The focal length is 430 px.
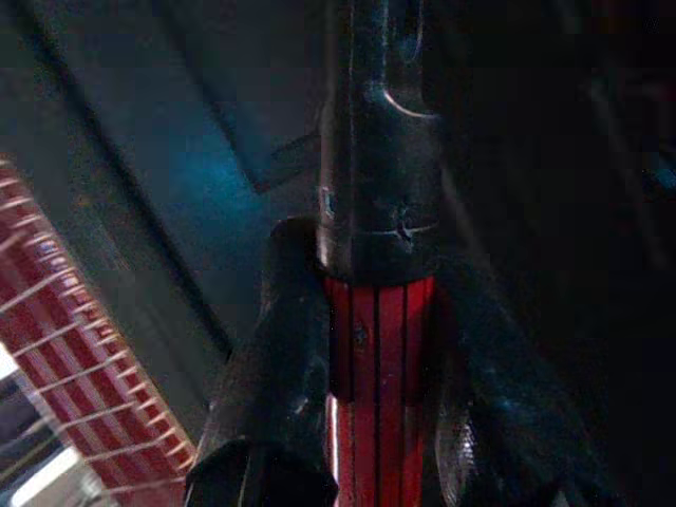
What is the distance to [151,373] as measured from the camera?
1.531ft

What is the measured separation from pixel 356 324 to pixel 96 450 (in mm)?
557

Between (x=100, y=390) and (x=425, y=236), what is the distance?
51.2cm

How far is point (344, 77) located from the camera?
6.3cm

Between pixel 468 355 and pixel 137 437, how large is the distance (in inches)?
20.05

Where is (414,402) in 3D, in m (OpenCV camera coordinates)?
(0.014, 0.028, 0.079)

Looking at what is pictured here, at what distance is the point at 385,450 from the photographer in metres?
0.08

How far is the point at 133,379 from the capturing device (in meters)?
0.46

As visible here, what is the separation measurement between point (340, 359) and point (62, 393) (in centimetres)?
53.2

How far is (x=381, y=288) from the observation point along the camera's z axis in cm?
6.9

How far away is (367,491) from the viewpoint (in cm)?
8.5

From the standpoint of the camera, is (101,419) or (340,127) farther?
(101,419)

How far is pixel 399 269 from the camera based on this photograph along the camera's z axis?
0.222 feet

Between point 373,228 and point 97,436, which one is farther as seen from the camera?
point 97,436

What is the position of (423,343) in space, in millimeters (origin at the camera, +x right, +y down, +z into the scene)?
(14, 16, 76)

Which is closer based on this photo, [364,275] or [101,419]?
[364,275]

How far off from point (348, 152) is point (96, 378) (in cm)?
50.8

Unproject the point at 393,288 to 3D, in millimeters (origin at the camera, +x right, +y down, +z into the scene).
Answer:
(8, 6, 69)

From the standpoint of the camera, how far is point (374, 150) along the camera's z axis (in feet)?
0.21

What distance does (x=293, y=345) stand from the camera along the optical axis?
2.47 inches
